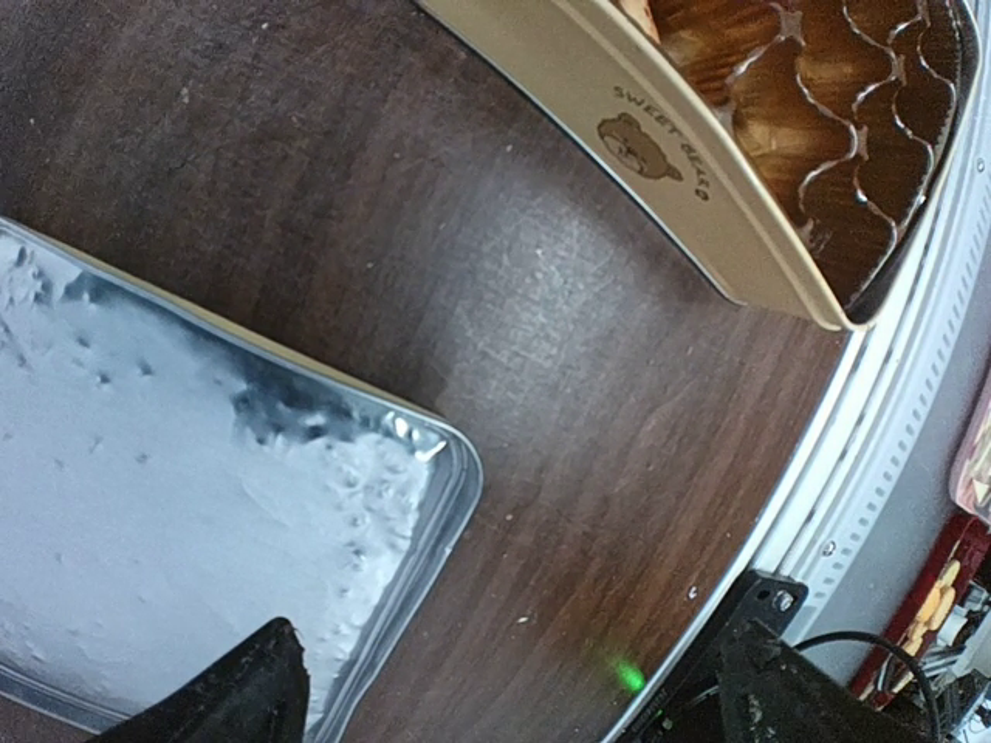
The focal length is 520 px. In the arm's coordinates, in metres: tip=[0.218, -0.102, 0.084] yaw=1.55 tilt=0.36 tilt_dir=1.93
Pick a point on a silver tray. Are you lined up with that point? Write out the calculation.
Silver tray: pixel (205, 483)
Spot straight below the gripper: (436, 488)
Error right in the picture ≈ -0.072 m
Error up in the picture ≈ 0.010 m
Picture right, in the arm's axes = (cos(yaw), sin(yaw)) = (cos(1.55), sin(1.55)) = (0.021, 1.000)
Picture up, in the arm's axes = (-sin(yaw), cos(yaw)) = (-1.000, 0.021)
Move = error right * picture right + error up * picture up = -0.072 * (0.021, 1.000) + 0.010 * (-1.000, 0.021) = (-0.012, -0.072) m
Goal = tip + move = (0.218, -0.102) + (-0.012, -0.072) = (0.206, -0.174) m
Length of the move = sqrt((-0.012)^2 + (-0.072)^2) = 0.073 m
Lined up (within 0.02 m)? 0.073 >= 0.02, so no
